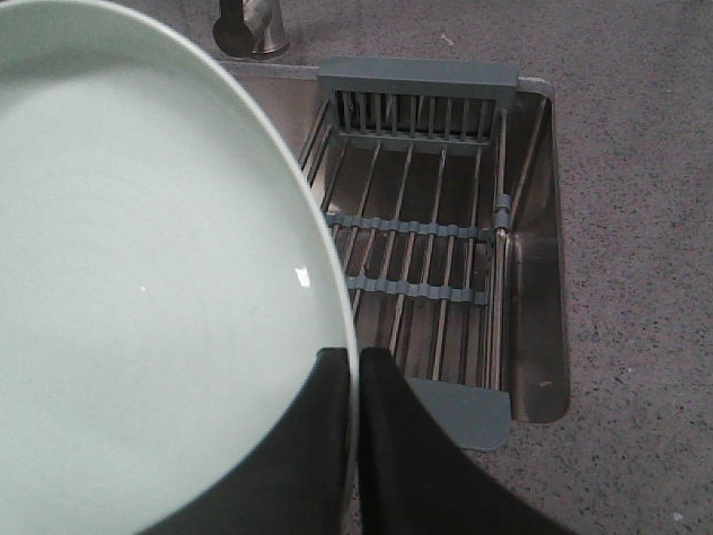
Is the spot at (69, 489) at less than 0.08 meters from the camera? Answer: no
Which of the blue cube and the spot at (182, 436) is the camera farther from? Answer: No blue cube in view, so I can't say.
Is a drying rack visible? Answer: yes
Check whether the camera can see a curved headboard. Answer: no
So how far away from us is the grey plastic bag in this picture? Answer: I can't see the grey plastic bag here.
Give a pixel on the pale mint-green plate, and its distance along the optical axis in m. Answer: (143, 279), 0.155 meters
